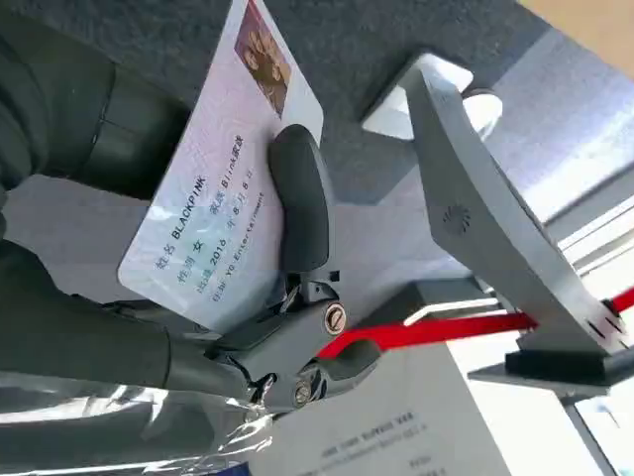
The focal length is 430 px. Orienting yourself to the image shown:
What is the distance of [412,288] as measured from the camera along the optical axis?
3.24m

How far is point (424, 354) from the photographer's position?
314.2 cm

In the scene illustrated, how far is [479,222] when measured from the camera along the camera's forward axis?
1179 mm

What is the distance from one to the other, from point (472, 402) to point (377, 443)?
0.94 meters

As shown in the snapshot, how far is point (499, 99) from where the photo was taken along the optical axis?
1679 millimetres

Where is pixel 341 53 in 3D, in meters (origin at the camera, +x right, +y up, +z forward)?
(0.069, 0.535, 1.243)

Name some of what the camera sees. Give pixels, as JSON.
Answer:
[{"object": "card", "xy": [216, 198]}]

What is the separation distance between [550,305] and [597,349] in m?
0.13

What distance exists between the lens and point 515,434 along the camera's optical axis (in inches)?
110.82

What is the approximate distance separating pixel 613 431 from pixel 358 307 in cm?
204.1

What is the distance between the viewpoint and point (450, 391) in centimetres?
294.8

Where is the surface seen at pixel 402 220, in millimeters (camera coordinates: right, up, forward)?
(456, 92, 2308)

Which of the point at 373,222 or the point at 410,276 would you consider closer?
the point at 373,222

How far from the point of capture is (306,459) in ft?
13.01

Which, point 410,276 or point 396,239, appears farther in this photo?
point 410,276

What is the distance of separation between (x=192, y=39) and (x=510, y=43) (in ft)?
3.45

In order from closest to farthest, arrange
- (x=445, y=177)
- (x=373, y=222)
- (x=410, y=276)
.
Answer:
1. (x=445, y=177)
2. (x=373, y=222)
3. (x=410, y=276)

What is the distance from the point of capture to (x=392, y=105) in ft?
4.74
